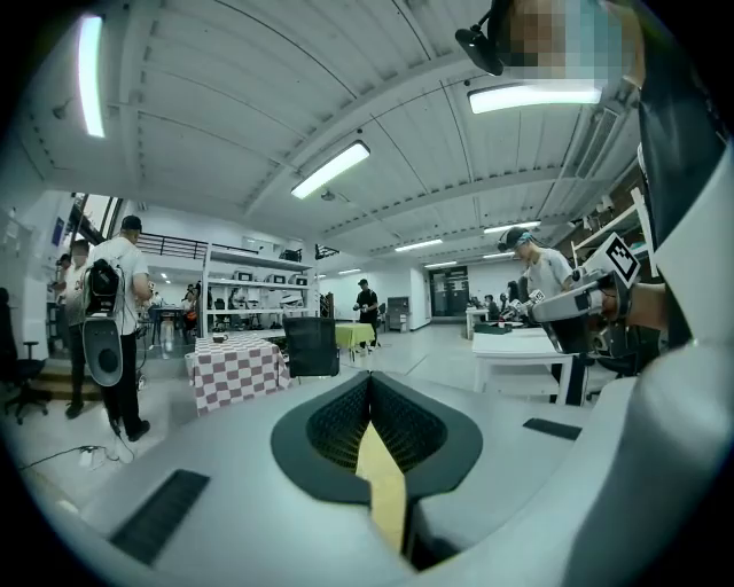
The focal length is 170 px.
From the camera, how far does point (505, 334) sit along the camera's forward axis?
1.19 meters

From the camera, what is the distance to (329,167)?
165.8 cm

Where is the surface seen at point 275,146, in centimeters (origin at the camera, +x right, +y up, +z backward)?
(-110.4, 170.9, -156.7)

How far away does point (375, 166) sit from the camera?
215.2cm

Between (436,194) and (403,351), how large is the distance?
328.5 centimetres

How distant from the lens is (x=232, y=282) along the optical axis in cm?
218.9

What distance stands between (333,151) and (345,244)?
10.578ft

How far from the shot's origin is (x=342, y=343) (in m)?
3.24

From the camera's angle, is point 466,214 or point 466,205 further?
point 466,214

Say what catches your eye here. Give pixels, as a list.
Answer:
- yellow strip (384, 487)

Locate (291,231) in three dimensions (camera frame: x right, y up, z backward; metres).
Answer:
(-1.712, 1.306, -3.580)

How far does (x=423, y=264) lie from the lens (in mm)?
5849

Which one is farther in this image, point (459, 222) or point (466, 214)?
point (459, 222)

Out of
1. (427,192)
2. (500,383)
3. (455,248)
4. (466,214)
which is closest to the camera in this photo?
(500,383)

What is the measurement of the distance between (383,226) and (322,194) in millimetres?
2187

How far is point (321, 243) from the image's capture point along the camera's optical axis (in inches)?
171.86

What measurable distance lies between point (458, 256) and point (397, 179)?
3880mm

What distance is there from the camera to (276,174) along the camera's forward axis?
1.89 meters
